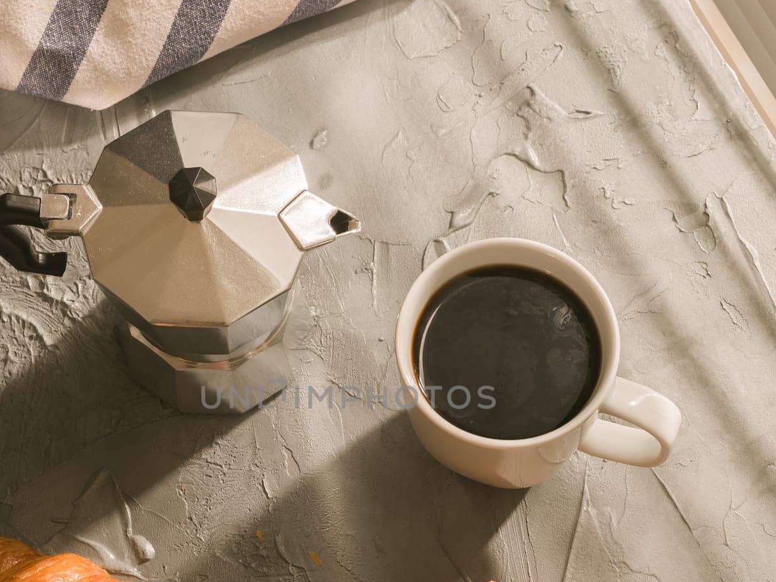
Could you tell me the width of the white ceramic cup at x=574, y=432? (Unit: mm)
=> Close to 74 mm.
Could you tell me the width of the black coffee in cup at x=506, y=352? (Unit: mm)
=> Close to 62 mm.
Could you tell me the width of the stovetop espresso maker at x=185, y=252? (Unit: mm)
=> Close to 85 mm.
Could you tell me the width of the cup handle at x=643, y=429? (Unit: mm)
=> Close to 31 mm.
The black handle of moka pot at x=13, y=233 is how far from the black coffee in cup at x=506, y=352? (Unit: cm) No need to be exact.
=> I'd say 17 cm.
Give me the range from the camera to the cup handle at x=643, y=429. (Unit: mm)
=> Around 443 mm.
